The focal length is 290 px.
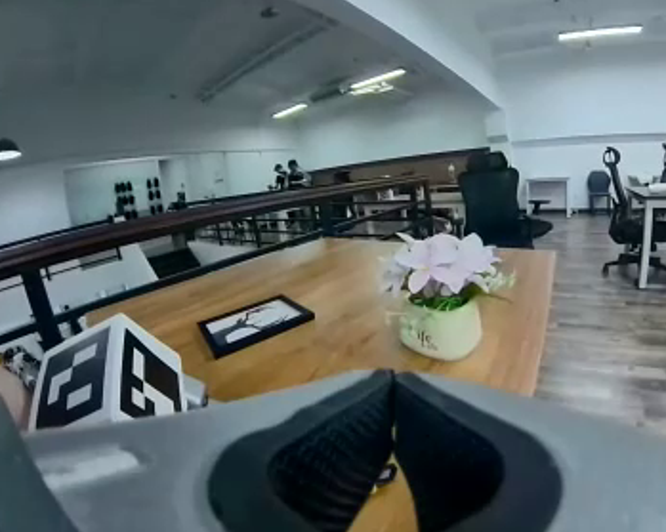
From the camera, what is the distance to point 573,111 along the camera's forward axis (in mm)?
3442

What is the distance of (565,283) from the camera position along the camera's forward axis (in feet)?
6.491

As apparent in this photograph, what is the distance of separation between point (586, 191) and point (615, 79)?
2078 mm

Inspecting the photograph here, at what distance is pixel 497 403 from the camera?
7.5cm

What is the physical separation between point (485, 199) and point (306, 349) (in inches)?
84.31

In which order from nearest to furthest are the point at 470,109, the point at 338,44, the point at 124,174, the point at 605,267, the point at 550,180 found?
1. the point at 605,267
2. the point at 338,44
3. the point at 550,180
4. the point at 470,109
5. the point at 124,174

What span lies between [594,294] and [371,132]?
4839mm

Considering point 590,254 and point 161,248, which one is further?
point 161,248

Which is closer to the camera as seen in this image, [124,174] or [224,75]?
[224,75]

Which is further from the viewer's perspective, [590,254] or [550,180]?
[550,180]

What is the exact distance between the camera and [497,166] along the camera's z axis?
2.030m

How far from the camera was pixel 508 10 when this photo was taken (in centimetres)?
272.3

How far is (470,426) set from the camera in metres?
0.066

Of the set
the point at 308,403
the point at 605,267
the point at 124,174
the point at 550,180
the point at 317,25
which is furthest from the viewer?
the point at 124,174

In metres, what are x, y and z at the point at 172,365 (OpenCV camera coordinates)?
(-0.103, 0.064, 0.177)

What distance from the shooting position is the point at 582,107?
3.306 metres

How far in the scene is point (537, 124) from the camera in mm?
3949

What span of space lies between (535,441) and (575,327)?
205.4 centimetres

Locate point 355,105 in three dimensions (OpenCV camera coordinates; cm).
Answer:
(37.9, -320.4, 524.1)

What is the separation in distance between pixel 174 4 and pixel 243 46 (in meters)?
1.346

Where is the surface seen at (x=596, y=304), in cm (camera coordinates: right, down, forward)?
(187.7, 33.8, 157.3)

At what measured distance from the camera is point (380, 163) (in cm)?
534.5

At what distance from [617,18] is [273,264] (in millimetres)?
5450
